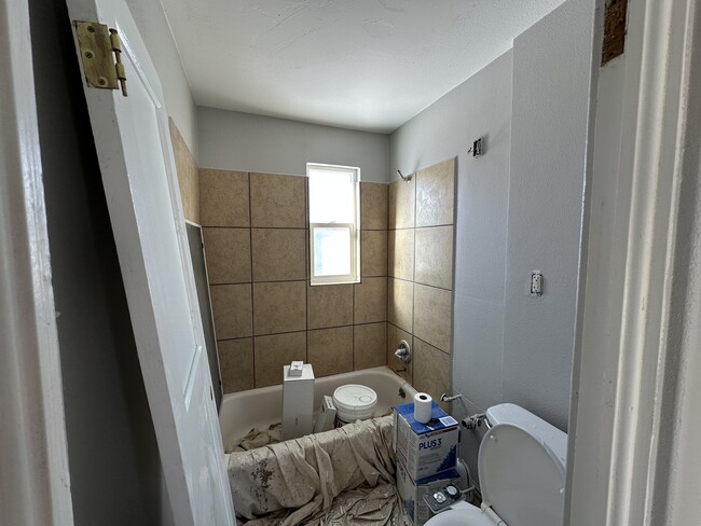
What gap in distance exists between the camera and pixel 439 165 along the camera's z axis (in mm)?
1870

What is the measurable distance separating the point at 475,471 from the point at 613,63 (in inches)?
74.2

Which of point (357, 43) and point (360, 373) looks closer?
point (357, 43)

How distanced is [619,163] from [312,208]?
2131 millimetres

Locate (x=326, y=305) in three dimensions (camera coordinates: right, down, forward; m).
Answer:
(-0.19, 0.34, 2.39)

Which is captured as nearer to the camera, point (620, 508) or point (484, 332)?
point (620, 508)

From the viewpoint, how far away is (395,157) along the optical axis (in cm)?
240

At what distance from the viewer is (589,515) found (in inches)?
15.9

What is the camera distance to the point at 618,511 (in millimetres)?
375

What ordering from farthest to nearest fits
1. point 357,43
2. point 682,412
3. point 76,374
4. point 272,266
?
point 272,266 → point 357,43 → point 76,374 → point 682,412

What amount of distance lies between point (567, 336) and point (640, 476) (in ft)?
2.93

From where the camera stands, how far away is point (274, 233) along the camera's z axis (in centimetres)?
221

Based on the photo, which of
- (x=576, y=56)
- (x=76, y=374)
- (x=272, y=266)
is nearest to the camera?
(x=76, y=374)

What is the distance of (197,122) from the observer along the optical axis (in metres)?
1.99

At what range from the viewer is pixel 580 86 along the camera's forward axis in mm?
1059

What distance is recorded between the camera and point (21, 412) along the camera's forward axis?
0.25 m

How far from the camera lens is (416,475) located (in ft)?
4.62

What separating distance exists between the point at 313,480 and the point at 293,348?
3.10ft

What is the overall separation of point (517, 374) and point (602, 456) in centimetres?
106

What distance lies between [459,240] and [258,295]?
145cm

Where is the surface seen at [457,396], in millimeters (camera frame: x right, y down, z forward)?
(614, 762, 1704)

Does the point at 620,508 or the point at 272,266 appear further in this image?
the point at 272,266

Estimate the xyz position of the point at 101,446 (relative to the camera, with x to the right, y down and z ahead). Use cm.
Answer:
(-47, 35, 57)
